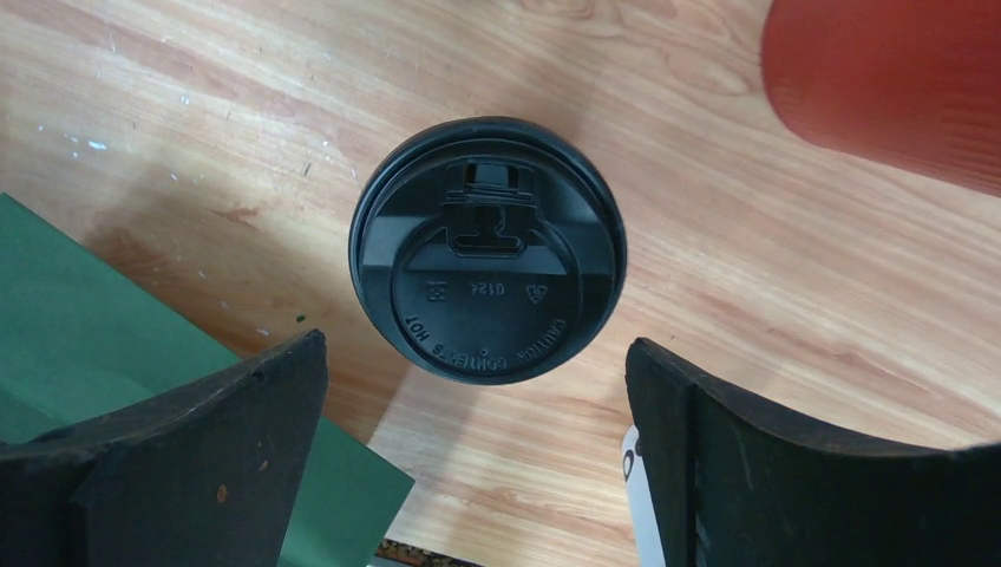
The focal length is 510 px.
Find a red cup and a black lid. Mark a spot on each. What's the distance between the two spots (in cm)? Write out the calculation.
Red cup: pixel (881, 67), depth ≈ 16.7 cm
Black lid: pixel (488, 235), depth ≈ 14.4 cm
Difference in the image plane ≈ 14.3 cm
Depth difference = 16.7 - 14.4 = 2.3 cm
Straight-line distance = sqrt(difference in the image plane^2 + depth difference^2) = sqrt(14.3^2 + 2.3^2) = 14.5 cm
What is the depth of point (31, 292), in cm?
20.3
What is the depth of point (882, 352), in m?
0.305
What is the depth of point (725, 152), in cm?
25.7
